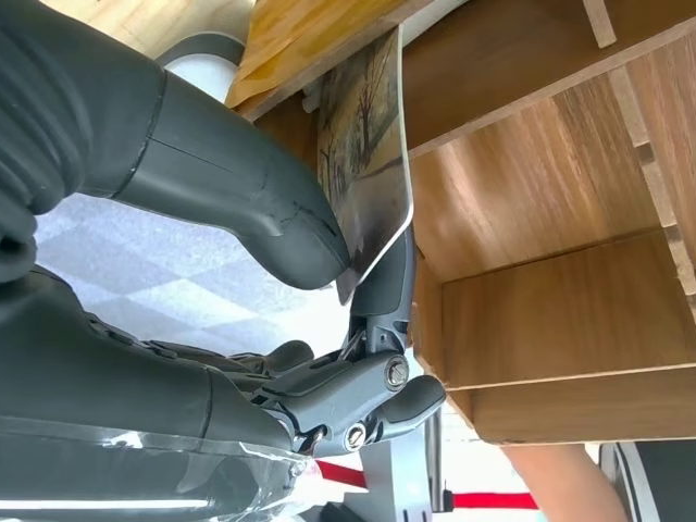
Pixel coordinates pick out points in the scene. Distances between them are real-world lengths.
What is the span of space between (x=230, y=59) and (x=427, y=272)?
0.416 ft

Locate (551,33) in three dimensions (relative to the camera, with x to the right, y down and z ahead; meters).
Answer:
(0.052, -0.058, 0.117)

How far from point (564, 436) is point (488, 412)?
35mm

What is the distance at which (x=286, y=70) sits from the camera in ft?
0.453

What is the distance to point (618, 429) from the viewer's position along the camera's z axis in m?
0.177

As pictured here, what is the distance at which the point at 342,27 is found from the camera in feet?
0.417

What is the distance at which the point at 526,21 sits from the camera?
0.125 m

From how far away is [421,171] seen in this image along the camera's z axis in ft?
0.635

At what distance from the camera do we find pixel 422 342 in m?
0.201

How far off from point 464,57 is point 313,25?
0.045m

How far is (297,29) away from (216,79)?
66mm

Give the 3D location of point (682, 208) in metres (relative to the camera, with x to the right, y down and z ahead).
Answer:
(0.126, -0.020, 0.171)

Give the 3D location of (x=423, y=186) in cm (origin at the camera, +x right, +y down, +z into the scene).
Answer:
(3.2, -3.1, 19.8)

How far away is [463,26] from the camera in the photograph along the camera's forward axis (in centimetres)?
14.0

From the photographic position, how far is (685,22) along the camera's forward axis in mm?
95

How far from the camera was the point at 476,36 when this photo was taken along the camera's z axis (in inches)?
5.31
